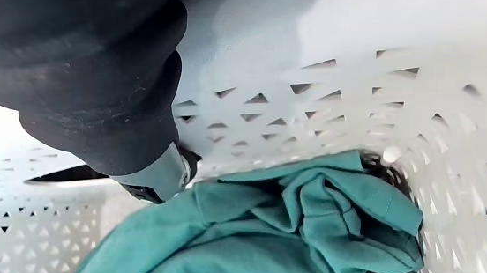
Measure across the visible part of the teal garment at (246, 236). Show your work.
True span ≈ 21.2 cm
Endpoints: (108, 236), (415, 236)
Span in the image = 415 - 108 = 307 px
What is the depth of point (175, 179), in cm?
10.9
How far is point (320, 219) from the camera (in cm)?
15.4
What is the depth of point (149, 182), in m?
0.10
